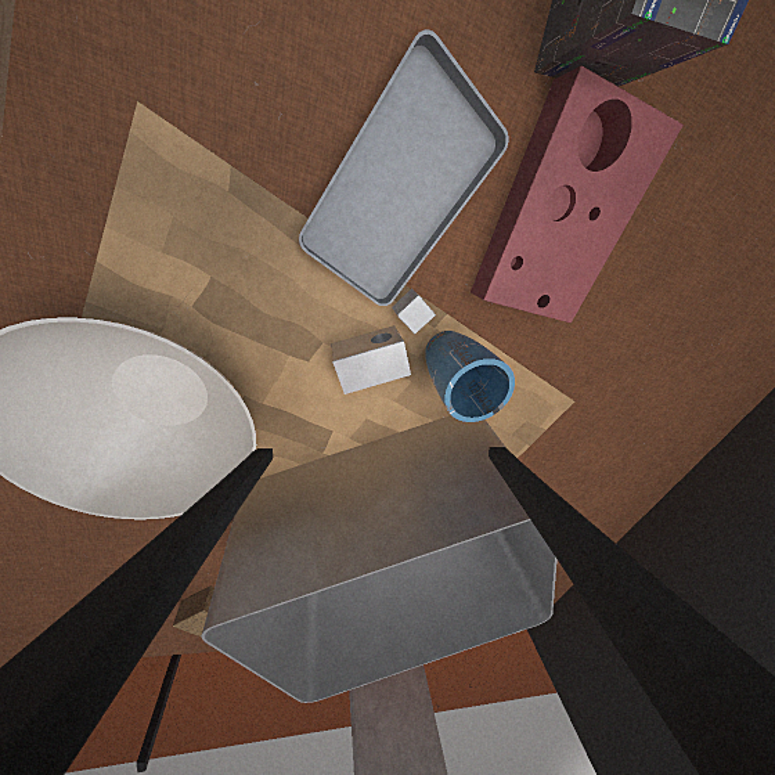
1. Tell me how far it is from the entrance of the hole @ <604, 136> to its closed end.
3 cm.
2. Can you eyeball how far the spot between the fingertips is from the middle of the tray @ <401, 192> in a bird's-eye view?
10 cm.
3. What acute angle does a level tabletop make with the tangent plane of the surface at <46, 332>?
58 degrees.
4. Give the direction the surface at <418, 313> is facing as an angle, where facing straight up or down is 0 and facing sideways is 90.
0 degrees.
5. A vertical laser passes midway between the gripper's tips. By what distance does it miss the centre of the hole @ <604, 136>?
23 cm.
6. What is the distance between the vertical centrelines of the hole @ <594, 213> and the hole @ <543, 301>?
7 cm.
